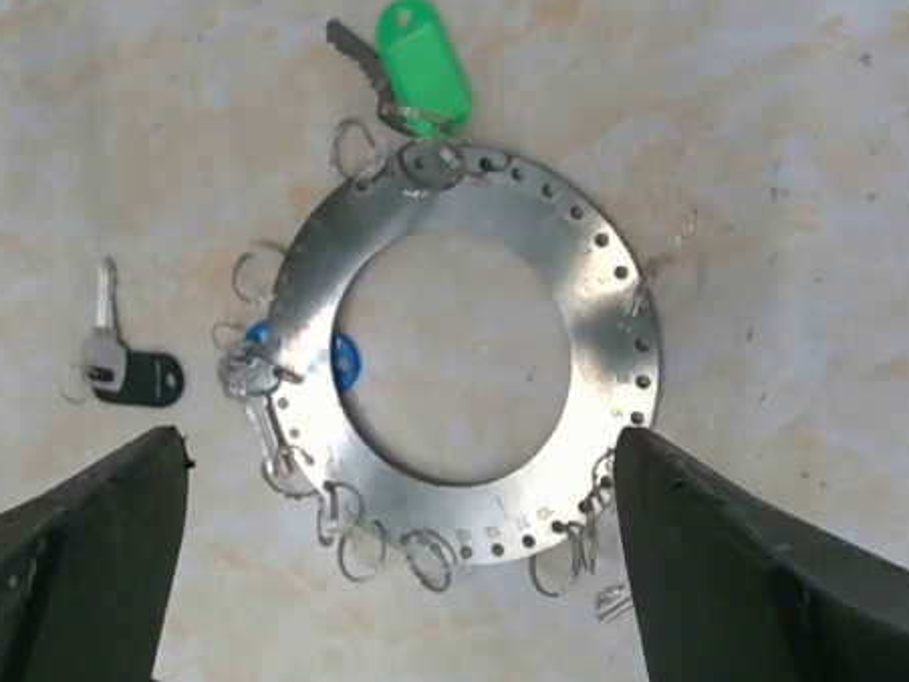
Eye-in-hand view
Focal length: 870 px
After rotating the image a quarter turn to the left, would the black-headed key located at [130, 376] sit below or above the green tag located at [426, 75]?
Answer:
below
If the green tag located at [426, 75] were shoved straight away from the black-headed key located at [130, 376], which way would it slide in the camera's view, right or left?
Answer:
right
